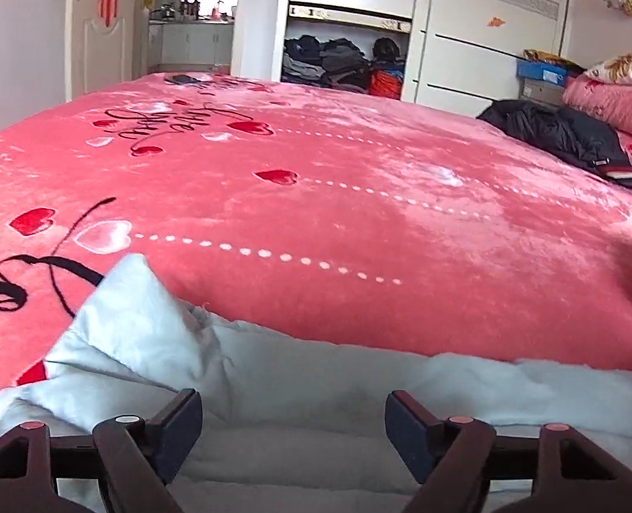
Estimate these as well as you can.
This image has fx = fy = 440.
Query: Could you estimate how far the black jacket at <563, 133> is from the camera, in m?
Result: 1.102 m.
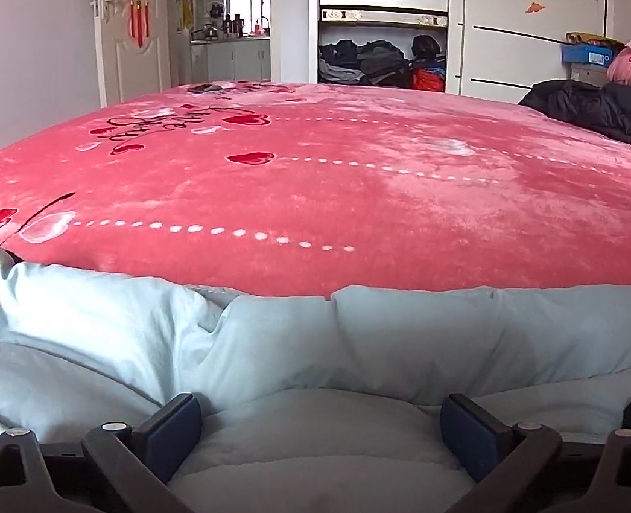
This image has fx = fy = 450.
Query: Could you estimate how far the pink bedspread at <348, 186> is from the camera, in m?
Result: 0.402 m.
